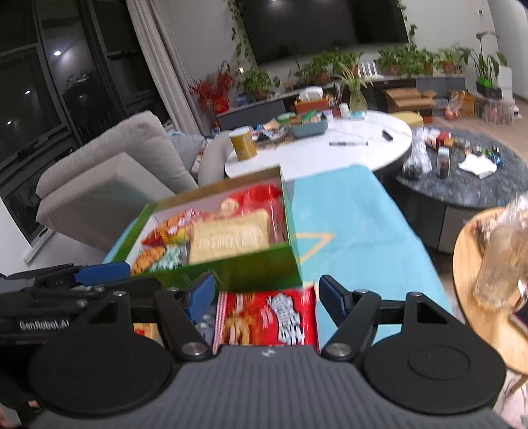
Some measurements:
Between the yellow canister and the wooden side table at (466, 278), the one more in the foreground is the wooden side table.
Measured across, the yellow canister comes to 0.082 meters.
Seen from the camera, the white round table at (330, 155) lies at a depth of 0.752 meters.
